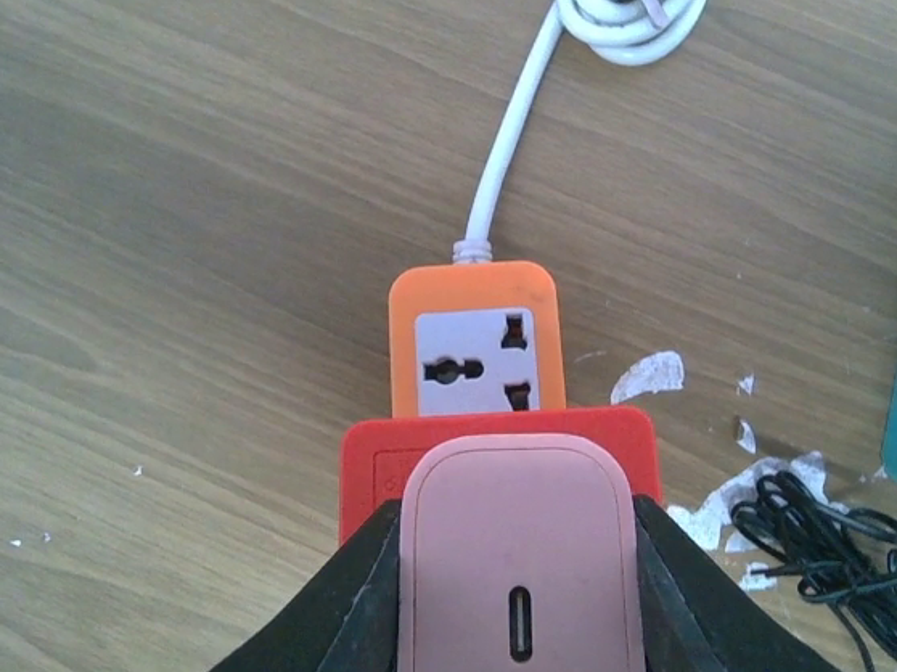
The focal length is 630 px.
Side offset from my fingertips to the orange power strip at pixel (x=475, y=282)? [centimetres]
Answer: left by 1.1 cm
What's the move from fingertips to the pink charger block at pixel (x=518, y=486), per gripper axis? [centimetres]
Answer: right by 0.0 cm, up by 1.8 cm, back by 0.8 cm
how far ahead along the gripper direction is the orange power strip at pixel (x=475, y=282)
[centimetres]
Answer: 9.6 cm
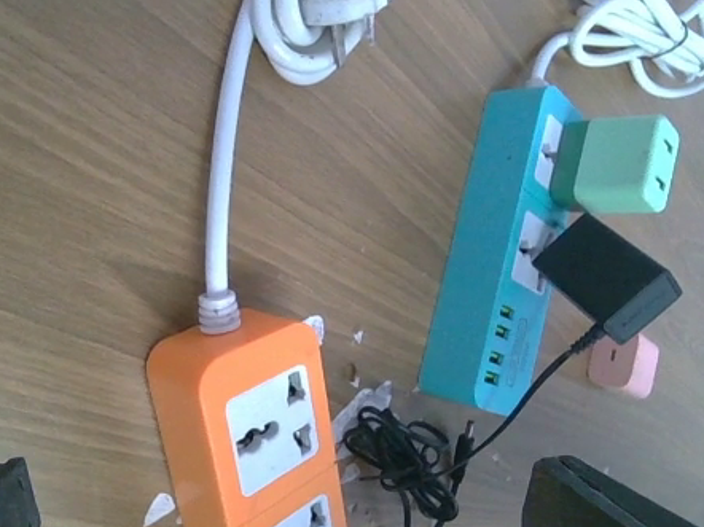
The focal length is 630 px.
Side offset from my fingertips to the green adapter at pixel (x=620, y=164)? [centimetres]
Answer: right by 15.4 cm
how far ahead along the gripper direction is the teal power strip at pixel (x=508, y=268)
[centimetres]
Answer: 18.7 cm
